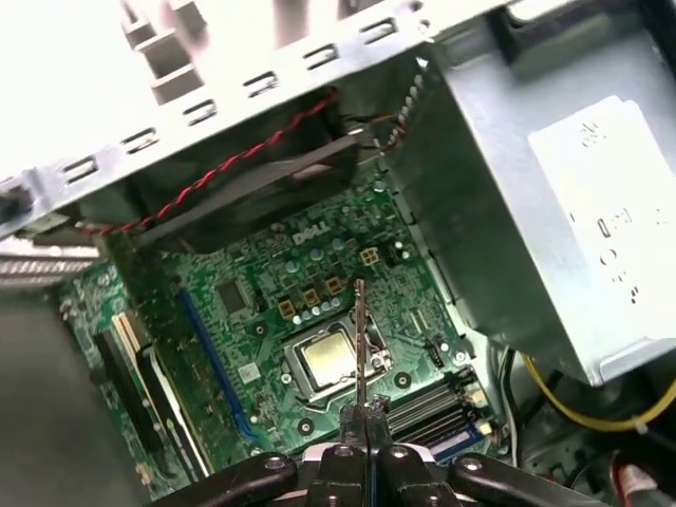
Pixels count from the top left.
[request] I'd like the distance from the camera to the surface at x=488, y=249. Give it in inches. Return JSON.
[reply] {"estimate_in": 7.6}
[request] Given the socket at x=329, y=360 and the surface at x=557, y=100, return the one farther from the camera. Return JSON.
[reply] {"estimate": "socket at x=329, y=360"}
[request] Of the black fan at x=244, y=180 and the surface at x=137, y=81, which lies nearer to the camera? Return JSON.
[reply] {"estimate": "black fan at x=244, y=180"}
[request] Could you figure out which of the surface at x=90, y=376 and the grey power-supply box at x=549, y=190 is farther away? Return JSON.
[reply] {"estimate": "surface at x=90, y=376"}
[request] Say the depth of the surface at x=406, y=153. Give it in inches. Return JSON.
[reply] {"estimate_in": 9.8}
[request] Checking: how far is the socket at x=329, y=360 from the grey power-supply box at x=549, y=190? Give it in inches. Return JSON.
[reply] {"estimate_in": 7.3}
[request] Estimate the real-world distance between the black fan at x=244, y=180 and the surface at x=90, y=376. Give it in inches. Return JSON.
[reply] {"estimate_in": 8.7}
